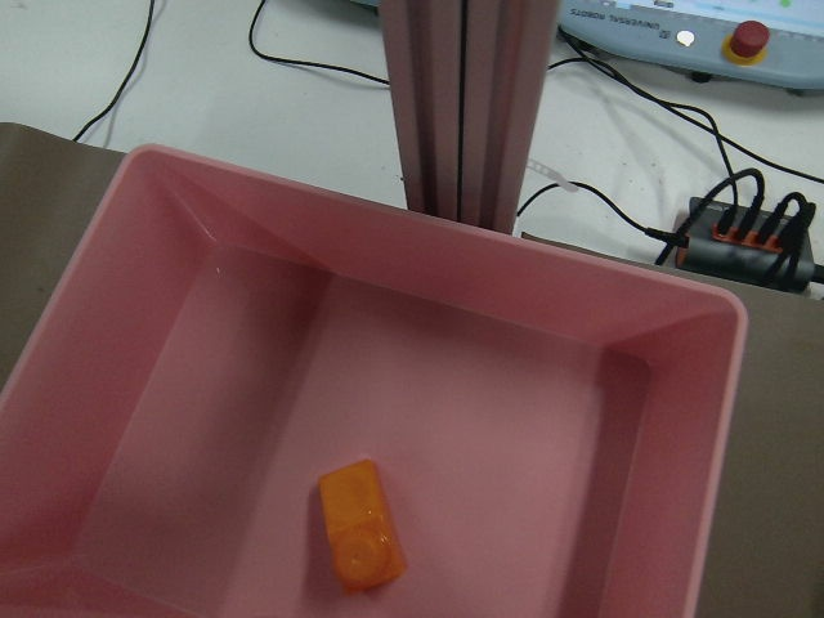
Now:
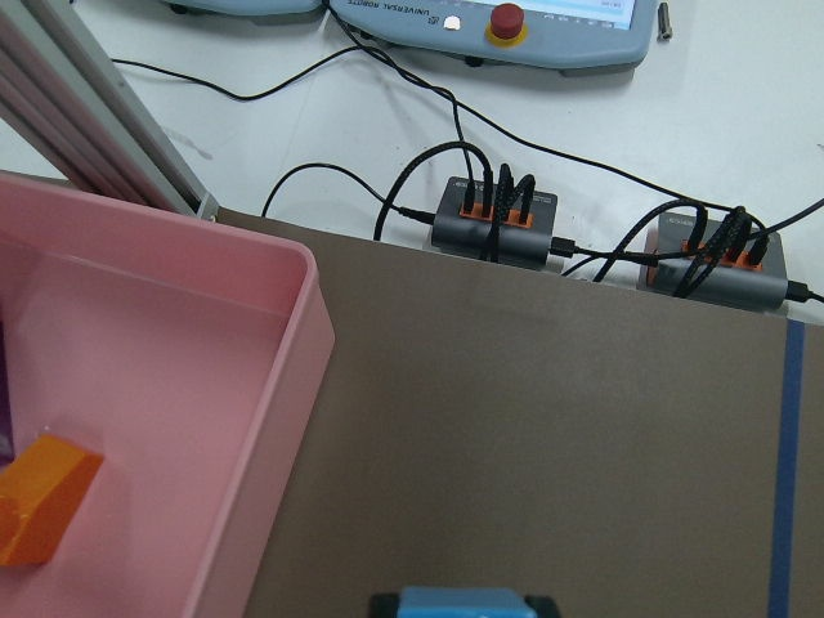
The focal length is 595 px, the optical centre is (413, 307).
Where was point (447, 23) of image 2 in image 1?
[679, 38]
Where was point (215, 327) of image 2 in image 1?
[528, 356]
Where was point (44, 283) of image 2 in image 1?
[341, 304]
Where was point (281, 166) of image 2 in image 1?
hidden
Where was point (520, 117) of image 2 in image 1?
[750, 136]
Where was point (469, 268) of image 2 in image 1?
[784, 302]
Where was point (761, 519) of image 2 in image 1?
out of view
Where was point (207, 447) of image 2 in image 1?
[538, 480]
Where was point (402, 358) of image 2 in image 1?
hidden
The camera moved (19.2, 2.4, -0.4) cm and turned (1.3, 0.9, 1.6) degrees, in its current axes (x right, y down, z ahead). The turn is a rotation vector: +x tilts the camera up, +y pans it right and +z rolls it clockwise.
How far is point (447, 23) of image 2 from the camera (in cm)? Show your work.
Match in image 1: (679, 38)
Lens distortion: small
Without the rotation = (679, 38) rotated by (-1.3, -0.9, -1.6) degrees = (658, 49)
Shift in x = 658 - 447 = 211 px
Pixels from centre = 658 - 413 = 245 px
Depth = (focal length · move right - pixels from centre · move ahead) / shift = (595 · 19.2 - 245 · (-0.4)) / 211 = (11424 - (-98)) / 211 = 11522 / 211 = 54.6 cm
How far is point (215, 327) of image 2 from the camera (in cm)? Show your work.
Match in image 1: (528, 356)
Lens distortion: small
Without the rotation = (528, 356) rotated by (-1.3, -0.9, -1.6) degrees = (520, 366)
Shift in x = 520 - 215 = 305 px
Pixels from centre = 520 - 413 = 107 px
Depth = (focal length · move right - pixels from centre · move ahead) / shift = (595 · 19.2 - 107 · (-0.4)) / 305 = (11424 - (-42.8)) / 305 = 11466.8 / 305 = 37.6 cm
